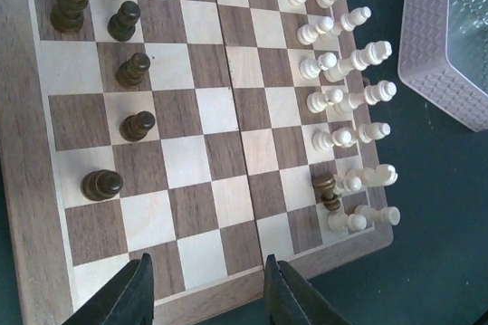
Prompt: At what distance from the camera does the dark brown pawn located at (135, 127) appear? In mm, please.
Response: Depth: 188 mm.

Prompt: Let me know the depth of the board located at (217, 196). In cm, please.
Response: It's roughly 23 cm from the lens.

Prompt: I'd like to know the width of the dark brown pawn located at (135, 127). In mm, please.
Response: Best guess: 14 mm.

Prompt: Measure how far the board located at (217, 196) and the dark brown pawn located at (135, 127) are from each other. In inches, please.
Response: I get 3 in.

